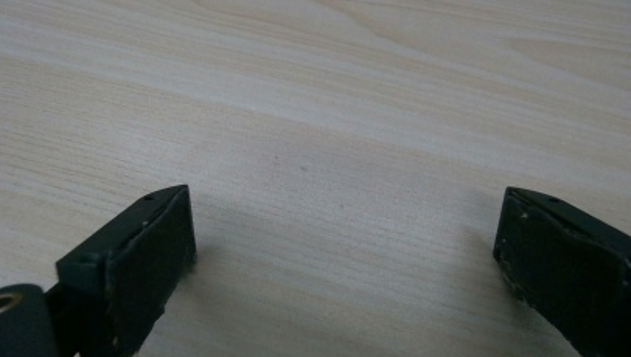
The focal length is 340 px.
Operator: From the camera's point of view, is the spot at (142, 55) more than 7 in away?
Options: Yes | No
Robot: No
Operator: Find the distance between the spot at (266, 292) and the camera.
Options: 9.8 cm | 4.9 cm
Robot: 9.8 cm
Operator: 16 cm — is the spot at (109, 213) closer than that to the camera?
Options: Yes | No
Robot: Yes
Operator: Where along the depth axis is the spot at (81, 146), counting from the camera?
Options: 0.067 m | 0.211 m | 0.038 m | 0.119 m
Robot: 0.119 m
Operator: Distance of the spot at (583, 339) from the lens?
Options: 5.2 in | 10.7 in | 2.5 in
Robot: 2.5 in
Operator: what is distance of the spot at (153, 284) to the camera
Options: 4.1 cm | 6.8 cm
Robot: 6.8 cm
